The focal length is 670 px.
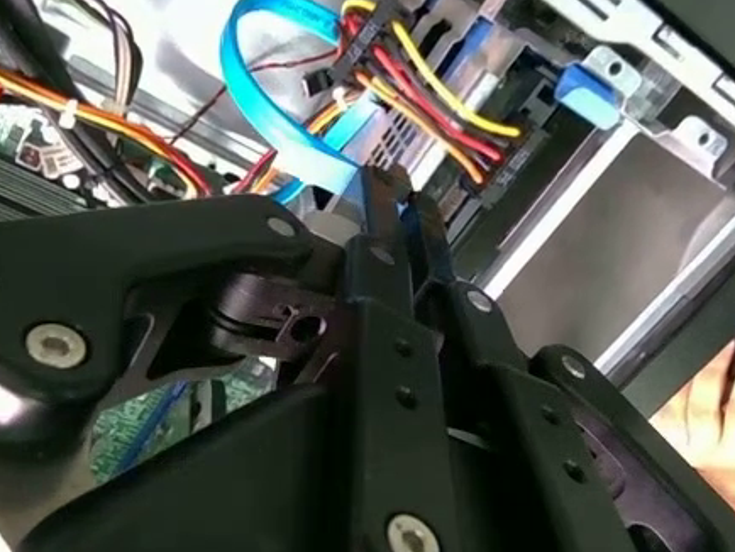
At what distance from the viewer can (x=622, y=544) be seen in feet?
0.253

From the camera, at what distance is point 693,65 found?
16.1 centimetres

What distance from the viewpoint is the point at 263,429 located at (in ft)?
0.258

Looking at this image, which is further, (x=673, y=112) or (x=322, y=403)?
(x=673, y=112)

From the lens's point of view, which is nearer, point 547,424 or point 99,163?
point 547,424

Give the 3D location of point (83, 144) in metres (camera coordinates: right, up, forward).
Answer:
(-0.101, 0.047, 0.232)

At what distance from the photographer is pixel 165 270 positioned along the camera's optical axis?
0.294 feet

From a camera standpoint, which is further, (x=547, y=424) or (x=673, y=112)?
(x=673, y=112)

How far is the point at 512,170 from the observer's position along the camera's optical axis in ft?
0.573

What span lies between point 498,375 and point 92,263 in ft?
0.197

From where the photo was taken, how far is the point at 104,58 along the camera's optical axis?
29.3 centimetres

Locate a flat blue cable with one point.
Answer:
(237,66)

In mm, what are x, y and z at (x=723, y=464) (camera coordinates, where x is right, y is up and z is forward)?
(228, -121, 439)

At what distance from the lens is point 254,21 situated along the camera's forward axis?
0.297 m

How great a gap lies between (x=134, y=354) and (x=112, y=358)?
0.083ft

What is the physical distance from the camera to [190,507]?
65 millimetres

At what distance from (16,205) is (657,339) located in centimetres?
27.5

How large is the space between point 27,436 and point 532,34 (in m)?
0.164
